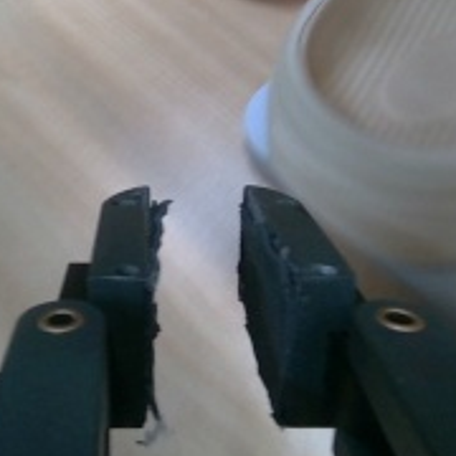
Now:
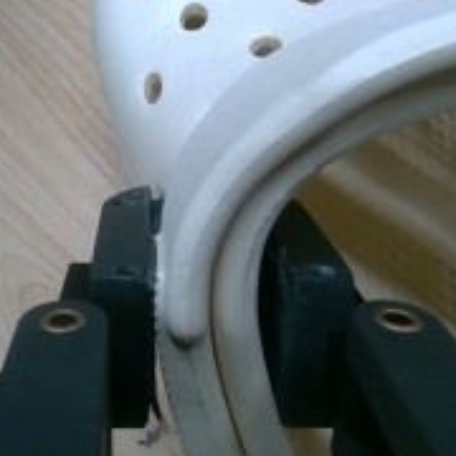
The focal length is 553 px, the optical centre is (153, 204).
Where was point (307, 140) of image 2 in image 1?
moved
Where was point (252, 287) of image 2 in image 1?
moved
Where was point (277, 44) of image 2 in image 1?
out of view
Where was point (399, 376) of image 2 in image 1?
on the gripper
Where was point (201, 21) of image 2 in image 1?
out of view
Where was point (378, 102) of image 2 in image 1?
moved
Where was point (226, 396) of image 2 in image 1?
moved
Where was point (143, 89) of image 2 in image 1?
out of view
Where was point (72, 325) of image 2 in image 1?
on the gripper
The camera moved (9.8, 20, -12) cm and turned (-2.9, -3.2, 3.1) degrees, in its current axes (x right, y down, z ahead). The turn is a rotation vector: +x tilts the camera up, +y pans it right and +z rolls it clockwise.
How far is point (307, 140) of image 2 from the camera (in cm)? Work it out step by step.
Match in image 1: it moved, so can't triangulate
Depth by eye ~ 7.2 cm
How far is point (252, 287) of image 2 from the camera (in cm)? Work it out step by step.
Match in image 1: it moved, so can't triangulate
Depth by eye ~ 7.9 cm
